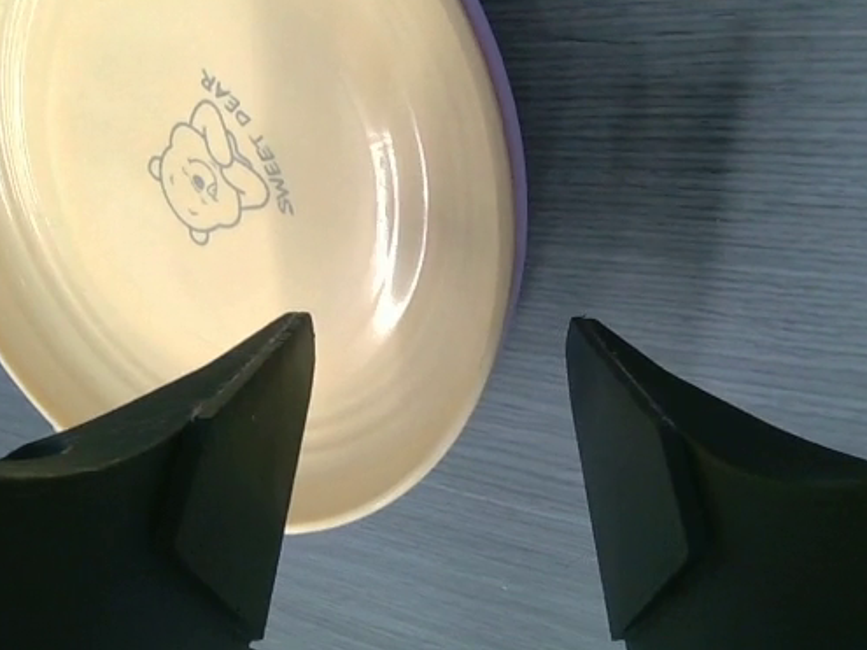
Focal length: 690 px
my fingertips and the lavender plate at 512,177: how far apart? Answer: 37 mm
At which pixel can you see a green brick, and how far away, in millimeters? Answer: not visible
